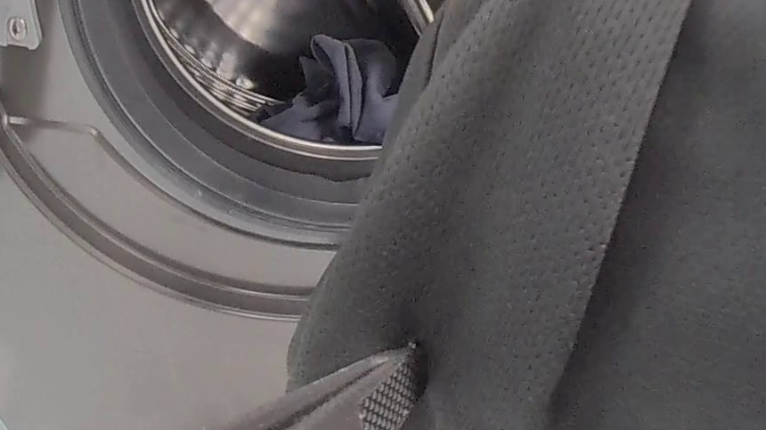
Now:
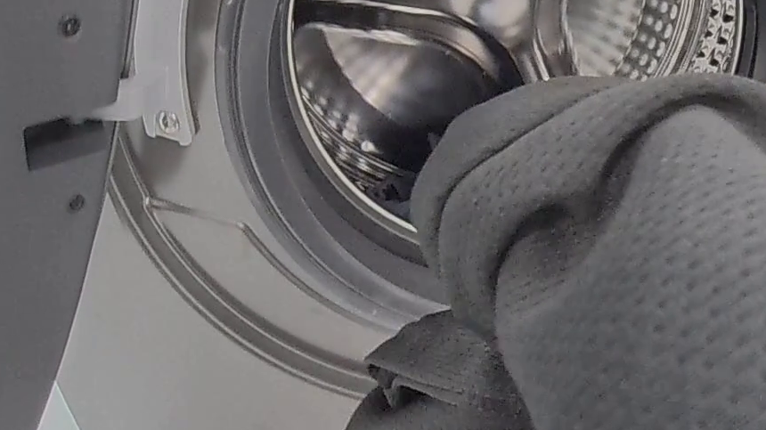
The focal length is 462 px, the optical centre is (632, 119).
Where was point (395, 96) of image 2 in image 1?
[268, 29]
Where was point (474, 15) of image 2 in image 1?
out of view
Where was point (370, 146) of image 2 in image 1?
[246, 82]
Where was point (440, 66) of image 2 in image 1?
out of view
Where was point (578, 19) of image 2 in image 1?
out of view
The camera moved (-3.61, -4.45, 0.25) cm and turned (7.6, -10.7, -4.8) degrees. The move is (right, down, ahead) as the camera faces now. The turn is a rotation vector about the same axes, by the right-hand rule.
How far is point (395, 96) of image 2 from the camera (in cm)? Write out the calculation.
Same point in image 1: (268, 29)
Lens distortion: too large to triangulate
Depth by eye ≈ 46.7 cm
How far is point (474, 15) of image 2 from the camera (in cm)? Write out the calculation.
Same point in image 1: out of view, so can't triangulate
Depth by eye ≈ 45.6 cm
